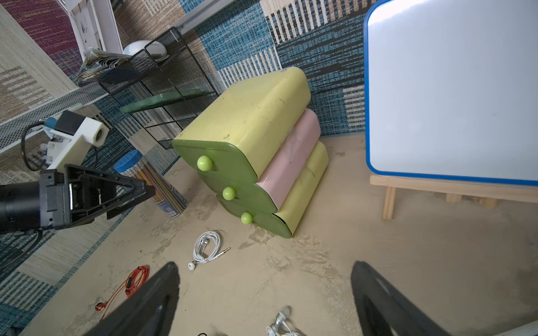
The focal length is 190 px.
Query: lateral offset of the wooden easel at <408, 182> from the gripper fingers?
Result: Right 196 mm.
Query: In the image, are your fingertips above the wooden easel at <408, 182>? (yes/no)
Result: No.
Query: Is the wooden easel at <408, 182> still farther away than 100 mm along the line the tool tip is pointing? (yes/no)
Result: Yes.
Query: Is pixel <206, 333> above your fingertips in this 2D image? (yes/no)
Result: No.
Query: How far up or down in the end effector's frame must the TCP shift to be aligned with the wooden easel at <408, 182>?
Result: Down 48 mm.
